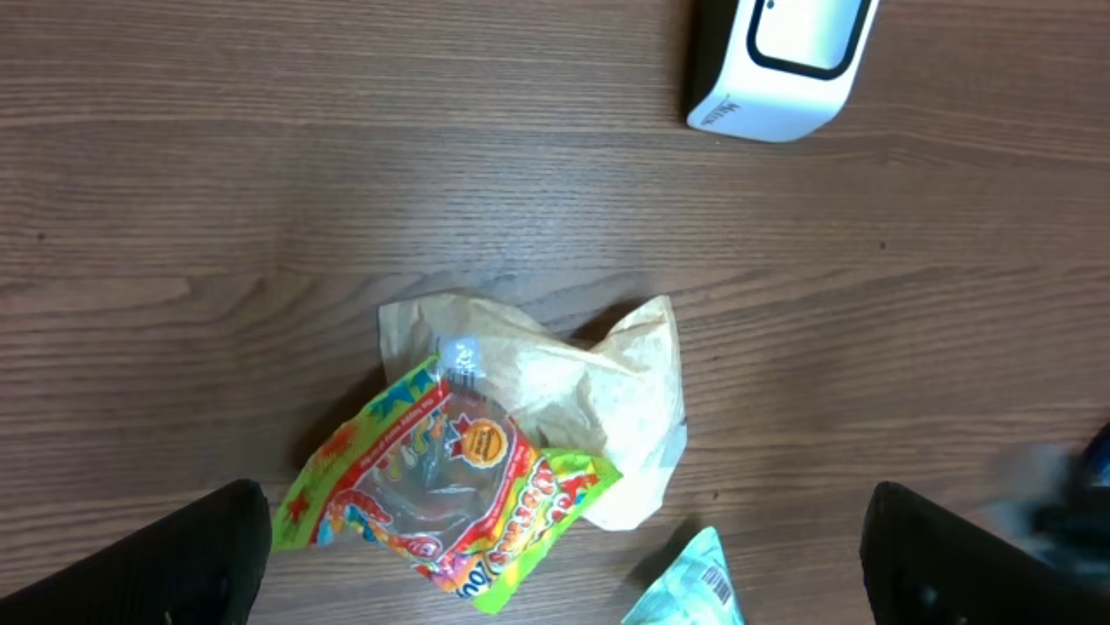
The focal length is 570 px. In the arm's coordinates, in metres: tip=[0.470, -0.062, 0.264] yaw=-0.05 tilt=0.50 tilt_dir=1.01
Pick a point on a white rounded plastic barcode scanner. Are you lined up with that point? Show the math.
White rounded plastic barcode scanner: at (781, 46)
Going straight down, the gripper lands at: (450, 363)
Gap right in the image ≈ 0.187 m
Gap up in the image ≈ 0.187 m
Image right, in the arm's axes = (cos(yaw), sin(yaw)) = (cos(-0.05), sin(-0.05)) = (0.999, -0.050)
Image up, in the arm's axes = (-sin(yaw), cos(yaw)) = (0.050, 0.999)
Move = gap right * image right + gap up * image up = 0.187 * (0.999, -0.050) + 0.187 * (0.050, 0.999) = (0.196, 0.177) m
Target = tip + move = (0.470, -0.062) + (0.196, 0.177) = (0.666, 0.115) m
Length of the move = sqrt(0.196^2 + 0.177^2) = 0.264 m
Lined up (within 0.02 m)? 0.264 >= 0.02, so no
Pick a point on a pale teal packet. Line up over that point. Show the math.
Pale teal packet: at (687, 598)
Going straight down, the gripper lands at: (450, 363)
Gap right in the image ≈ 0.155 m
Gap up in the image ≈ -0.158 m
Image right, in the arm's axes = (cos(yaw), sin(yaw)) = (cos(-0.05), sin(-0.05)) = (0.999, -0.050)
Image up, in the arm's axes = (-sin(yaw), cos(yaw)) = (0.050, 0.999)
Move = gap right * image right + gap up * image up = 0.155 * (0.999, -0.050) + (-0.158) * (0.050, 0.999) = (0.147, -0.166) m
Target = tip + move = (0.470, -0.062) + (0.147, -0.166) = (0.617, -0.228) m
Length of the move = sqrt(0.147^2 + (-0.166)^2) = 0.222 m
Lined up before the move (within 0.02 m)? 0.222 >= 0.02, so no
